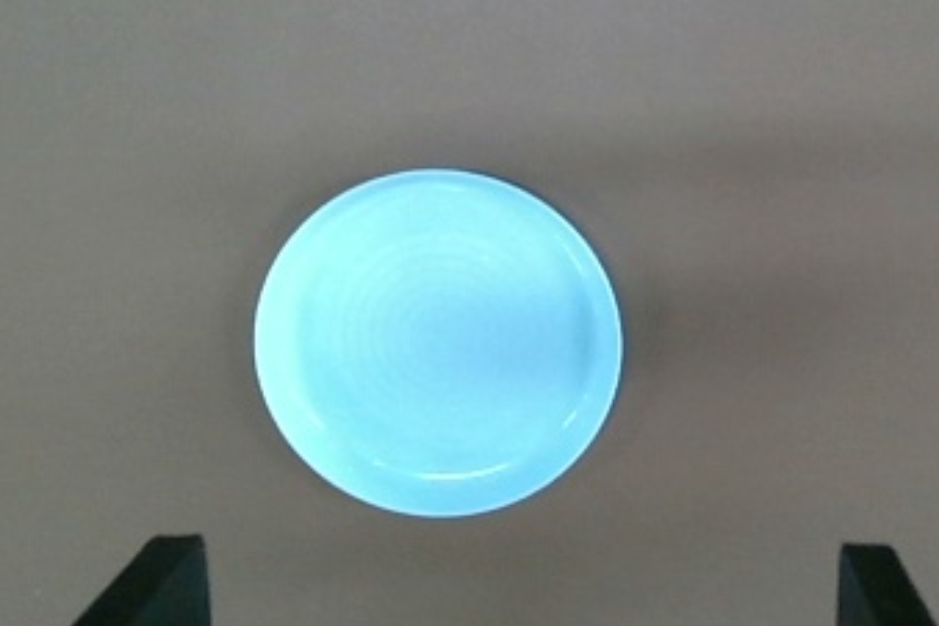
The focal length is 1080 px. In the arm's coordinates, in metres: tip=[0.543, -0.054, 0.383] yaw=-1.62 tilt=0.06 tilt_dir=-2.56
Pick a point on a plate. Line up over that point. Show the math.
Plate: at (436, 317)
Going straight down, the gripper lands at: (548, 173)
Gap right in the image ≈ -0.059 m
Gap up in the image ≈ -0.074 m
Image right, in the arm's axes = (cos(yaw), sin(yaw)) = (cos(-1.62), sin(-1.62)) = (-0.049, -0.999)
Image up, in the arm's axes = (-sin(yaw), cos(yaw)) = (0.999, -0.049)
Move = gap right * image right + gap up * image up = -0.059 * (-0.049, -0.999) + (-0.074) * (0.999, -0.049) = (-0.071, 0.063) m
Target = tip + move = (0.543, -0.054) + (-0.071, 0.063) = (0.472, 0.009) m
Length of the move = sqrt((-0.071)^2 + 0.063^2) = 0.095 m
Lined up to begin with (within 0.02 m)? 0.095 >= 0.02, so no
